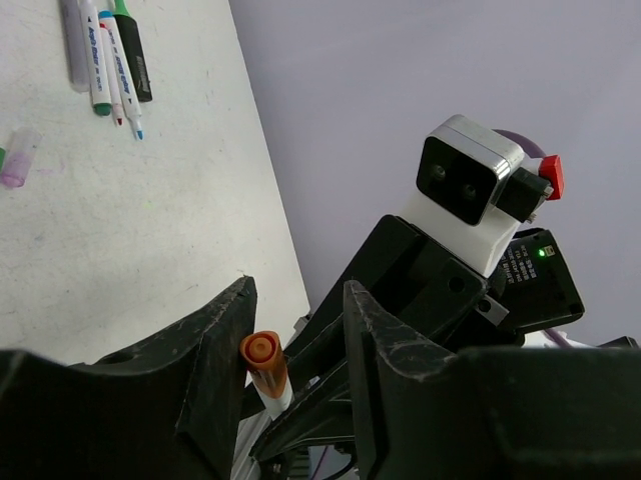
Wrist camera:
Q: The green cap at (103, 109), left of the hand or right of it?
A: Left.
Q: How far must the end effector move forward until its tips are level with the purple pen at (25, 142)?
A: 118 millimeters.
Q: What depth would a depth sensor at the camera report for the green cap at (103, 109)?
A: 318 millimeters.
Q: how far from the white pen at (127, 92) are the gripper tips right now
A: 299 millimeters.
Q: how much left or right till im lined up with the purple pen at (25, 142)
A: 173 millimeters to the left.
